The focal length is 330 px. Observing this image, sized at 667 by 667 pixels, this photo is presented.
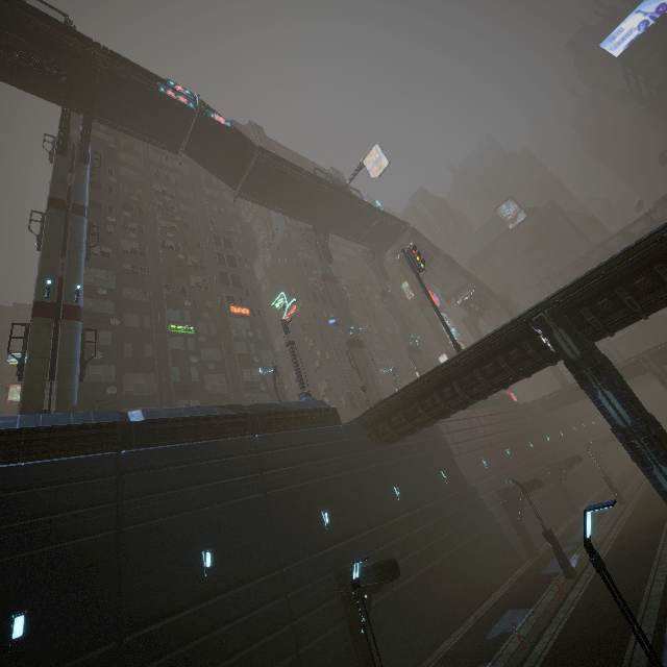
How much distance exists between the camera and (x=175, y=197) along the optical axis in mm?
39094

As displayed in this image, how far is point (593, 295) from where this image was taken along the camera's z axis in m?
13.6

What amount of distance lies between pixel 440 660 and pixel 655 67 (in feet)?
303

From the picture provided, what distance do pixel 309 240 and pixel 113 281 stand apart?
2187cm

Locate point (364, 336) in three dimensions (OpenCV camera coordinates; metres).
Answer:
(4.46, 0.38, 48.41)

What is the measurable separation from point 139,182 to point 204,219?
26.4ft

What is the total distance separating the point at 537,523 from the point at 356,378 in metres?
21.8

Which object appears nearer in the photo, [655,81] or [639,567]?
[639,567]

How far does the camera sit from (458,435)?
28.9m

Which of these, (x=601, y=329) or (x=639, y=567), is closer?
(x=601, y=329)

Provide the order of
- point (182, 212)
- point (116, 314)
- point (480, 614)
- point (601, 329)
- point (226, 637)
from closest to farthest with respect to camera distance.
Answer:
1. point (226, 637)
2. point (601, 329)
3. point (480, 614)
4. point (116, 314)
5. point (182, 212)

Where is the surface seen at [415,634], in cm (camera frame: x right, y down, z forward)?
(410, 1507, 1672)

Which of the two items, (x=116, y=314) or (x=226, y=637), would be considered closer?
(x=226, y=637)

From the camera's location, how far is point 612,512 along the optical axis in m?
29.7

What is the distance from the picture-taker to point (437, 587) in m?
19.1

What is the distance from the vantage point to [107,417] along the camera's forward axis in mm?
14344

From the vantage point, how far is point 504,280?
7812 cm

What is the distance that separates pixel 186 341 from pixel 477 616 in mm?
28051

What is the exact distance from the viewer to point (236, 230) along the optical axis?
45.0 m

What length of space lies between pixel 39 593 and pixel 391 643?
14605 mm

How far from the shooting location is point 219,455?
1559 centimetres

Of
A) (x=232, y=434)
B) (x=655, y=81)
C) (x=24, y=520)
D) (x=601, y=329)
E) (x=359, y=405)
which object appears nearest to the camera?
(x=24, y=520)

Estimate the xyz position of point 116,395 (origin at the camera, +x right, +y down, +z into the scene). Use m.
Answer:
(-15.30, 4.37, 23.48)
